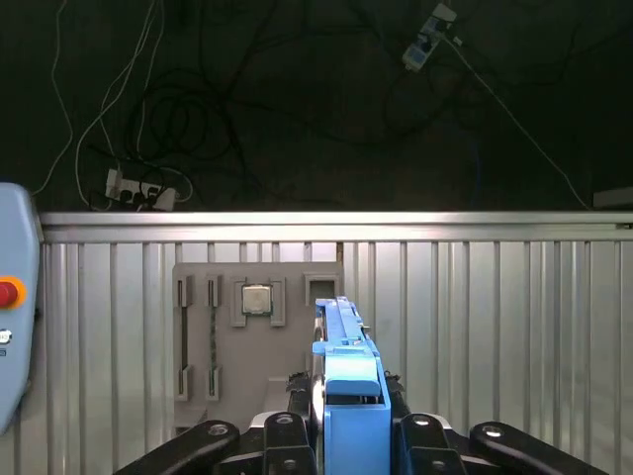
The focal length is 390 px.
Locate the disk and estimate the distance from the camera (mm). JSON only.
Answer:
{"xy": [318, 381], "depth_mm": 135}

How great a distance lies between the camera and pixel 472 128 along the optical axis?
131.4 cm

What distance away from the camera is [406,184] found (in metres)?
1.314

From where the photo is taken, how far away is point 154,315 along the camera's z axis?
477 millimetres

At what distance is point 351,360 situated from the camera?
0.131 m

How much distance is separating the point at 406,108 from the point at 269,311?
105.5cm

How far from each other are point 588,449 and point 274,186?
1043 millimetres

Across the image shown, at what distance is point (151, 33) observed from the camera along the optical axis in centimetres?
128.9

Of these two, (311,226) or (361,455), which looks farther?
(311,226)

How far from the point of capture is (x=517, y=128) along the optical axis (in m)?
1.318

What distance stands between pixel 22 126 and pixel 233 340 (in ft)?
4.324

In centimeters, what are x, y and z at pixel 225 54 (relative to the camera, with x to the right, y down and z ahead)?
(-30.2, -61.8, 128.4)

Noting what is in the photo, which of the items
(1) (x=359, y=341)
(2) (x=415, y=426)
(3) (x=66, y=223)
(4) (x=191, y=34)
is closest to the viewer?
(2) (x=415, y=426)

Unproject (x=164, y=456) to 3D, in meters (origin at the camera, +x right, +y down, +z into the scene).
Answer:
(-0.036, 0.051, 0.092)

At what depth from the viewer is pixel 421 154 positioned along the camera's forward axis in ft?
4.304

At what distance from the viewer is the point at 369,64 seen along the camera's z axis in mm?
1291

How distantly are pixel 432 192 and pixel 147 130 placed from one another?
3.197 feet

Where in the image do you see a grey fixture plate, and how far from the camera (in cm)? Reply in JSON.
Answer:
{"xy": [223, 337], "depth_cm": 47.2}

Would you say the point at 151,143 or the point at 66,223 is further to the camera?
the point at 151,143
